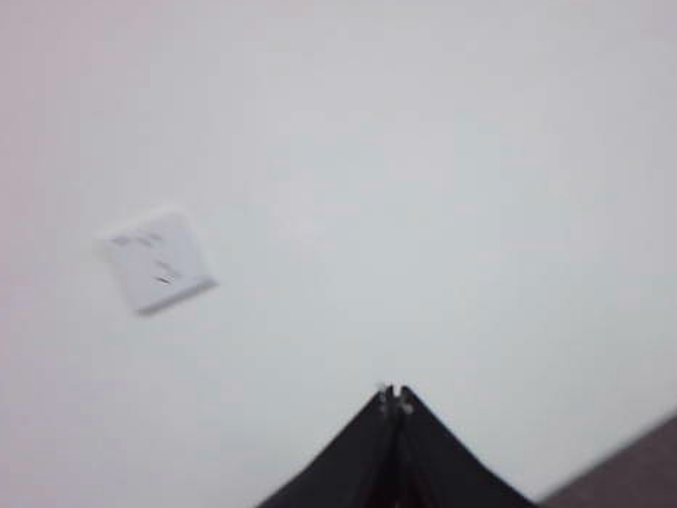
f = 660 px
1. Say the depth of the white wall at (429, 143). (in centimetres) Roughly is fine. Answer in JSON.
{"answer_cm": 80}
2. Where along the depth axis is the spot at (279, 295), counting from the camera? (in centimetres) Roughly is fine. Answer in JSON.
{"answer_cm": 77}
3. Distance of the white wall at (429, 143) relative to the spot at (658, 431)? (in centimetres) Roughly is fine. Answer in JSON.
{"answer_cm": 59}
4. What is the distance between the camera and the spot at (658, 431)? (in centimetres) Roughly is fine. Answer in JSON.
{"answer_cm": 98}
